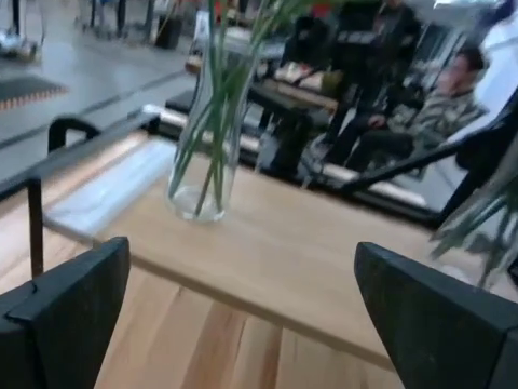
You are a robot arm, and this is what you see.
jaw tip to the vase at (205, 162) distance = 19 cm
